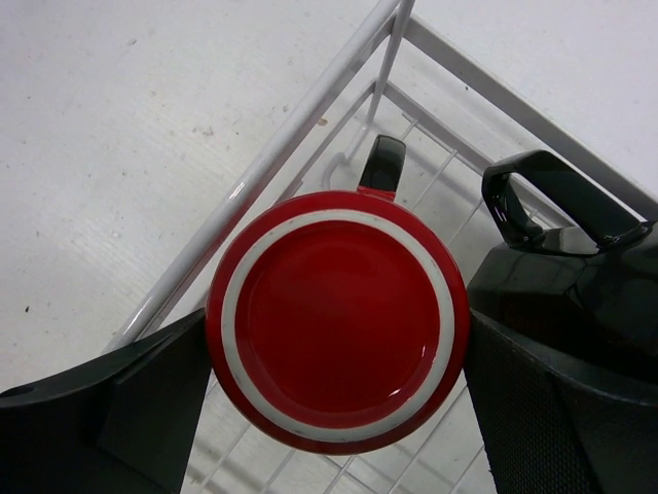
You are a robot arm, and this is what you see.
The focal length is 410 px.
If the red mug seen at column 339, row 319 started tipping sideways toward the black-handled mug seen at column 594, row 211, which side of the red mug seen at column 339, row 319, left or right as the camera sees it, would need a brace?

right

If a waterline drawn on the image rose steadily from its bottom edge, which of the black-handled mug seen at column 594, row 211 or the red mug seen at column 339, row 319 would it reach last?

the black-handled mug

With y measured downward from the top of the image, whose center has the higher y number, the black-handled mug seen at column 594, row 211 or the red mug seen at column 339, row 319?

the red mug

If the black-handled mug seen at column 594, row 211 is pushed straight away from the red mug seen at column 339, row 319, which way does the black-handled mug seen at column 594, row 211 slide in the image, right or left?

right

